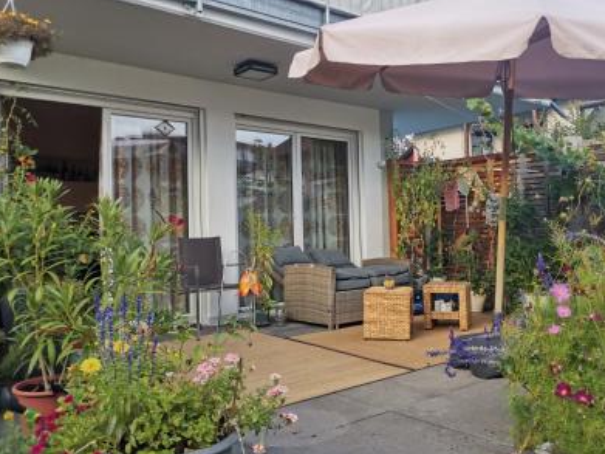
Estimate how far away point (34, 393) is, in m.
2.61
